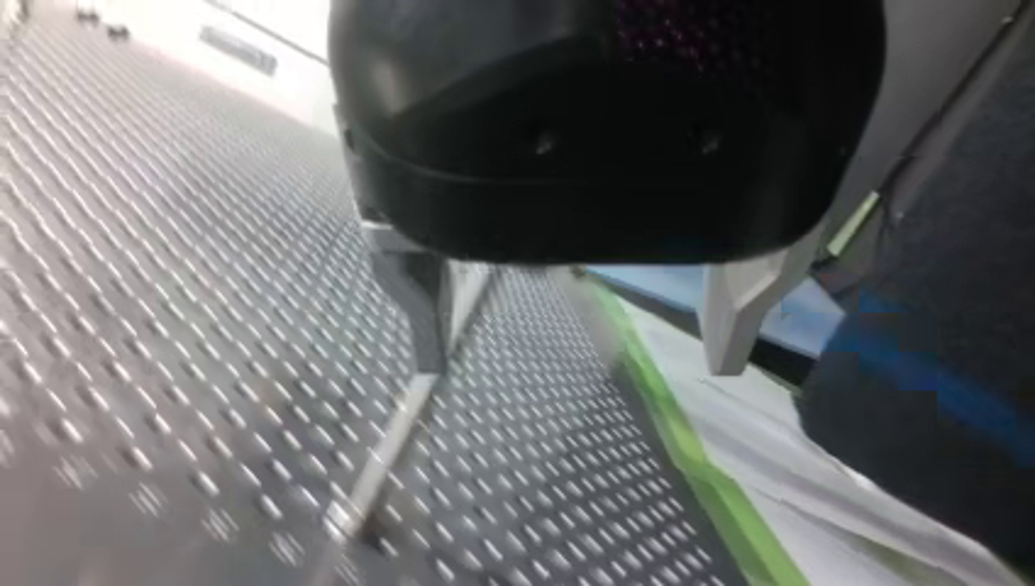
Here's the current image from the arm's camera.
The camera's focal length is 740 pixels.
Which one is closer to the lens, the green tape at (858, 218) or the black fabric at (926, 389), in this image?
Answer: the black fabric
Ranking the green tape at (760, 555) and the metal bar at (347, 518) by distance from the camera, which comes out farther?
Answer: the green tape
